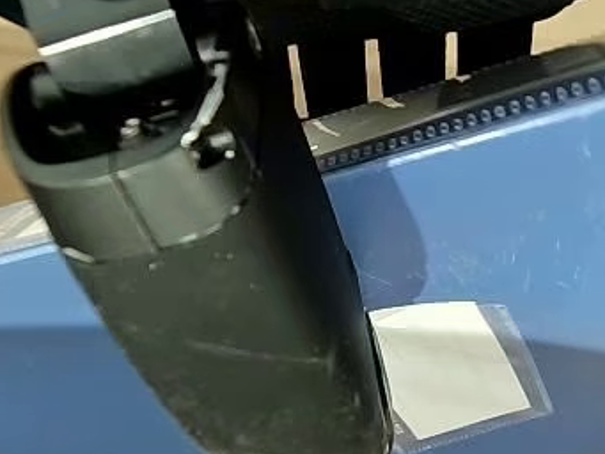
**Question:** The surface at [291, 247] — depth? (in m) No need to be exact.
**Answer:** About 0.07 m.

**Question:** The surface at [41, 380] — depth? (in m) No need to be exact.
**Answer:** About 0.13 m.

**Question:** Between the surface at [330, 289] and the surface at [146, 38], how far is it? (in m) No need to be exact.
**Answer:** About 0.04 m.

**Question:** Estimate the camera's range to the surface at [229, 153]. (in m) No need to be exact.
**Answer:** About 0.06 m.

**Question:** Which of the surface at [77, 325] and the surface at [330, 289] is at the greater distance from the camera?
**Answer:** The surface at [77, 325].

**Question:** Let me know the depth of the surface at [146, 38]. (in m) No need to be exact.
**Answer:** About 0.06 m.

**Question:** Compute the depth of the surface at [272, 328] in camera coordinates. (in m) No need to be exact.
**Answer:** About 0.07 m.

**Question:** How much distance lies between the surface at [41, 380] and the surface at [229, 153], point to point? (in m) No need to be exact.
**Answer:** About 0.09 m.

